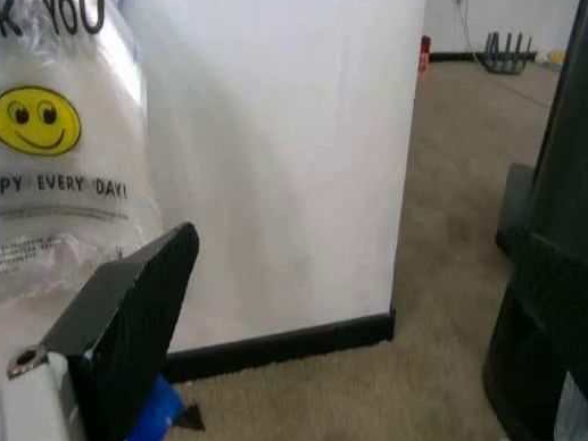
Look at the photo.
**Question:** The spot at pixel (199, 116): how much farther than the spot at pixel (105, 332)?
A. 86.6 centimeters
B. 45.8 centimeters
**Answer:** B.

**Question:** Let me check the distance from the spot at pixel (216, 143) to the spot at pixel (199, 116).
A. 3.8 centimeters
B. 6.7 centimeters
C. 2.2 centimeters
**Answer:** A.

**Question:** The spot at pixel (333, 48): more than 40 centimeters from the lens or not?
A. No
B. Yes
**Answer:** B.

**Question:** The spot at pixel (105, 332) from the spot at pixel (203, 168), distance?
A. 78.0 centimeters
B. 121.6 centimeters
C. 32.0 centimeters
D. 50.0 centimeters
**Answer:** D.

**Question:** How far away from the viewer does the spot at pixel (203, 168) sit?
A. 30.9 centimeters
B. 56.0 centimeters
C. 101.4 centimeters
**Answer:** B.

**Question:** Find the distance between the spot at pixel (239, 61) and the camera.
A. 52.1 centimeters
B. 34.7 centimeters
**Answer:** A.

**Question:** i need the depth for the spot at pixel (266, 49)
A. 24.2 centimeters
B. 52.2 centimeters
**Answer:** B.

